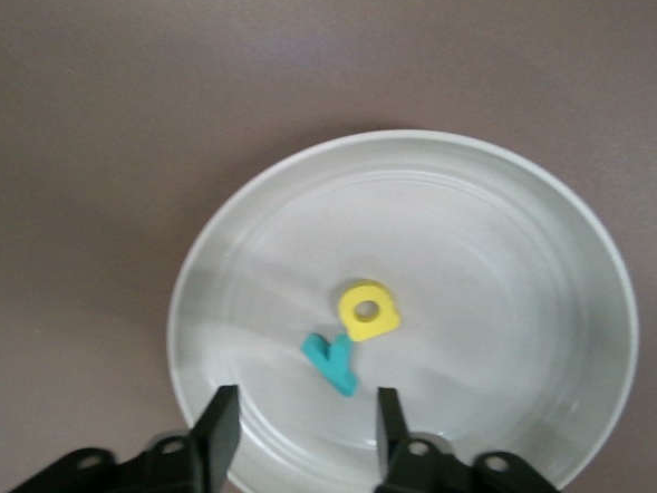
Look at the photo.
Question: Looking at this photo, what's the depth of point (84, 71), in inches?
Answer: Its depth is about 7.3in.

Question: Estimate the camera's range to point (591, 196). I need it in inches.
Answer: Roughly 7.2in from the viewpoint.

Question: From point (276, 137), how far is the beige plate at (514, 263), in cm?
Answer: Best guess: 11.8cm.

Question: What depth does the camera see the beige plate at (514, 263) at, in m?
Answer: It's about 0.187m away.

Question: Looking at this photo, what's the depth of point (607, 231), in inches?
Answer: I'd say 7.3in.

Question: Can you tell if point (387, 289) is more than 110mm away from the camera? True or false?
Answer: True

